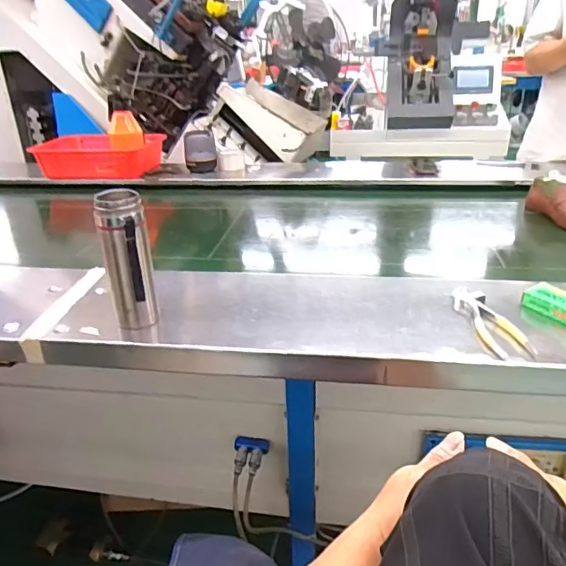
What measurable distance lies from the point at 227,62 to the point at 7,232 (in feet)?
4.263

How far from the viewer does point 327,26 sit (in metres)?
2.405

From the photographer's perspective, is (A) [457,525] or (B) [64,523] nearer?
(A) [457,525]

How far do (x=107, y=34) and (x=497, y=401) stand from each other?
6.009 feet

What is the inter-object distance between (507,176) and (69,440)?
4.964 ft

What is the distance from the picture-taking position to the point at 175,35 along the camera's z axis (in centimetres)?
175.1

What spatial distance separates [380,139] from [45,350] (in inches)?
76.67

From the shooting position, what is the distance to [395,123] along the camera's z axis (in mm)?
2268

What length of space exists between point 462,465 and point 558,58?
1518mm

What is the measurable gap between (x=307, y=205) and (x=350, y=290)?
6.059 ft

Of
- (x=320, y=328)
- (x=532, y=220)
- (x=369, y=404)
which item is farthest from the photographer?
(x=532, y=220)

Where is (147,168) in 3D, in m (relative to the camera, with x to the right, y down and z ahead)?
(-0.452, -0.380, 1.628)

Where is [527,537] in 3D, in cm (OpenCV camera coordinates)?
(16.3, 17.0, 32.7)

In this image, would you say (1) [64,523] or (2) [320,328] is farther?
(1) [64,523]

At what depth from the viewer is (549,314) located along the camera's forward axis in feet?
2.419

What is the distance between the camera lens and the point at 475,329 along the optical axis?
2.336ft

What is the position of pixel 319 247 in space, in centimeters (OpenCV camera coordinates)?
(20.4, -20.0, 274.0)

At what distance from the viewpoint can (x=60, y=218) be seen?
1.703 meters

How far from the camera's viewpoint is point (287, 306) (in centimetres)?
79.2

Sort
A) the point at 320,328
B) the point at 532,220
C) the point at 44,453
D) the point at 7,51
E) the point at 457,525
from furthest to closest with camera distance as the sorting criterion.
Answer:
the point at 7,51 > the point at 532,220 > the point at 44,453 > the point at 320,328 > the point at 457,525

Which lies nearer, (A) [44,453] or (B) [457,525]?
(B) [457,525]

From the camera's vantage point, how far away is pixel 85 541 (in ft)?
3.923

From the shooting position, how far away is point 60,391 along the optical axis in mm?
1027
